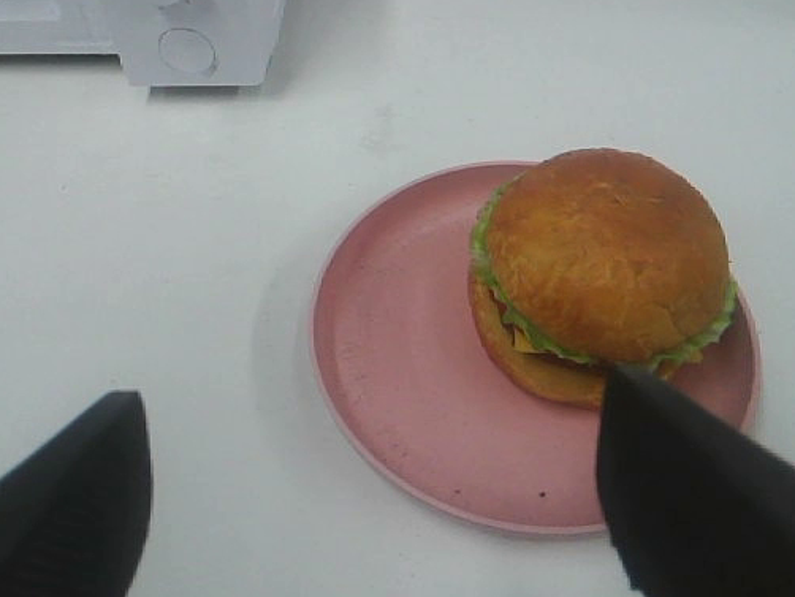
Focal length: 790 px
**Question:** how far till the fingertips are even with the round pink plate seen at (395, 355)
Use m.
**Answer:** Around 0.256 meters to go.

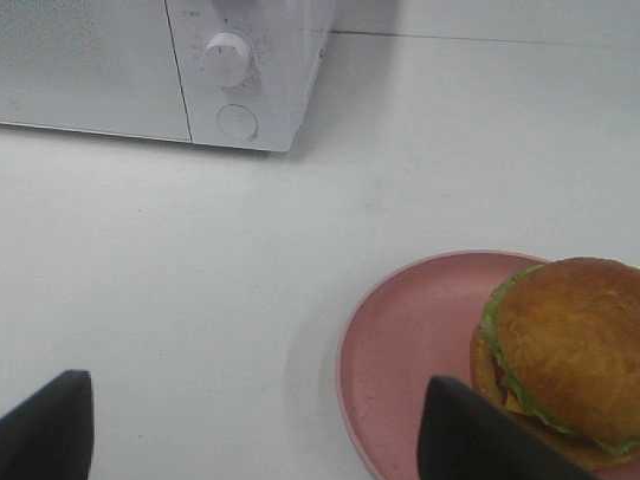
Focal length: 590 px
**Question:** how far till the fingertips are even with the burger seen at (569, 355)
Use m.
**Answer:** Around 0.142 meters to go.

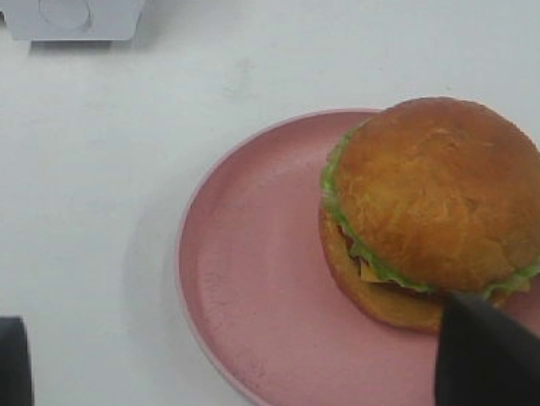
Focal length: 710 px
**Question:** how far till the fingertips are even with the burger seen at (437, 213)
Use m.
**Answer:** Around 0.192 meters to go.

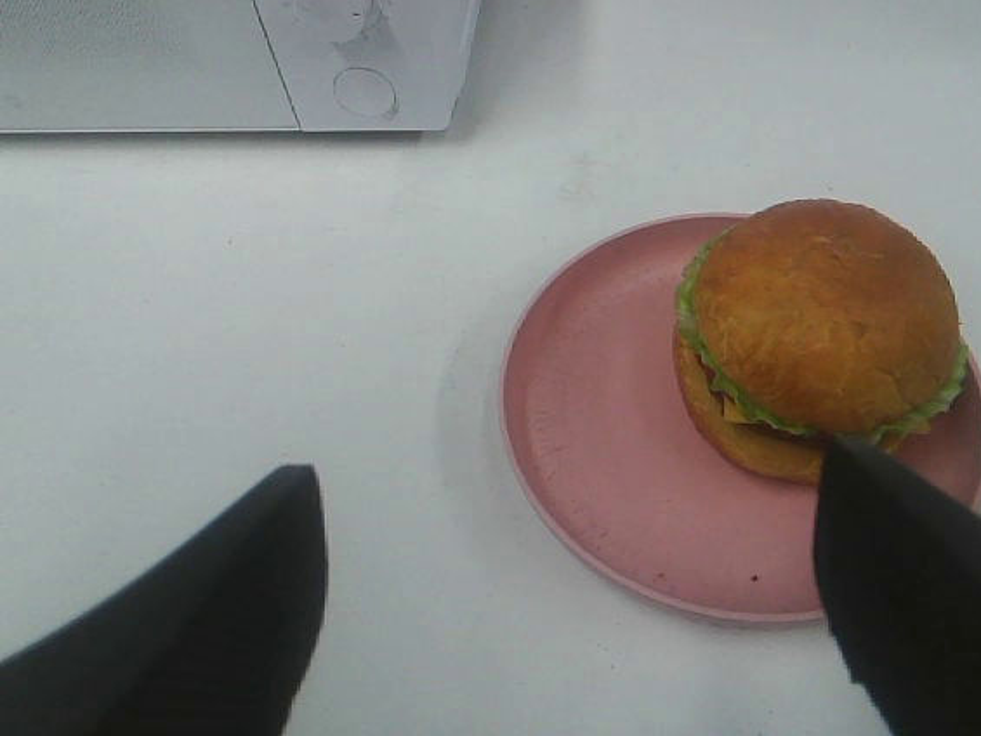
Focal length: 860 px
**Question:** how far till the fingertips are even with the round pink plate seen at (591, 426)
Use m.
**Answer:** Around 0.256 meters to go.

